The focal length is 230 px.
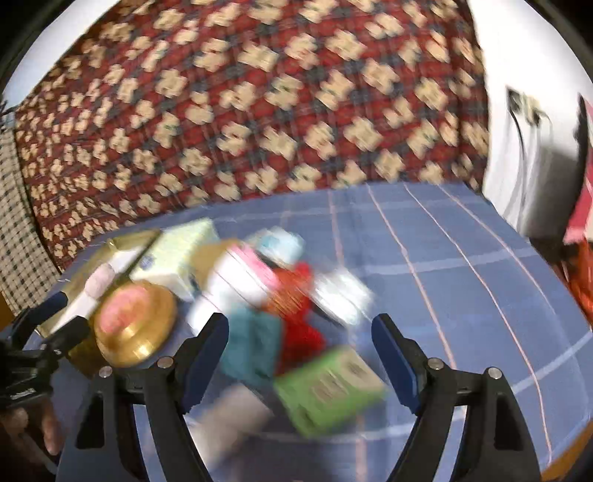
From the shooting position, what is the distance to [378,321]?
102mm

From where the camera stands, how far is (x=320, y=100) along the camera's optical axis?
39.0 centimetres

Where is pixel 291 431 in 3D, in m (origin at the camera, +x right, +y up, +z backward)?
(-0.005, -0.128, -0.130)

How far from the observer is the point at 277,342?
0.586 ft

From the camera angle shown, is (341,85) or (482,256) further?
(341,85)

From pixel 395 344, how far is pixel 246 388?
0.355 ft

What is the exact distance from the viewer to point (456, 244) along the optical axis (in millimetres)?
273

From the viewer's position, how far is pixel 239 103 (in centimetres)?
38.2

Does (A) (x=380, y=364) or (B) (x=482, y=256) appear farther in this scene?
(B) (x=482, y=256)

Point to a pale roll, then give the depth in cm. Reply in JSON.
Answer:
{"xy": [230, 415], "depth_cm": 12.0}

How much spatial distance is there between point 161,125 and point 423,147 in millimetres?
601

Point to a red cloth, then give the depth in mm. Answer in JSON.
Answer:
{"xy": [297, 315], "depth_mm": 195}

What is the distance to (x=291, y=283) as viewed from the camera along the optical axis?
21.7cm

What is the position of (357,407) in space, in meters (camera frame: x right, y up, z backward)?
(0.037, -0.098, -0.120)

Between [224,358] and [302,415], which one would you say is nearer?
[302,415]

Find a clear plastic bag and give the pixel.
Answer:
(341, 293)

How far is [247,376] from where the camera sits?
0.163 m

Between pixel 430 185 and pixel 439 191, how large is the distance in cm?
3.3

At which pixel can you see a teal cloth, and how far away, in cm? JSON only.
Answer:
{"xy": [252, 341], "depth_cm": 17.4}

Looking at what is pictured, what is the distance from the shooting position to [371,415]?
5.14 inches

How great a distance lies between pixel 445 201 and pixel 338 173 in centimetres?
24.5

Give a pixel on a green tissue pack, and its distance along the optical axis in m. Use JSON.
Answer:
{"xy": [330, 386], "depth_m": 0.134}

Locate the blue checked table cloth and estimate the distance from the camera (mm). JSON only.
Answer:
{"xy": [463, 282], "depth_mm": 215}
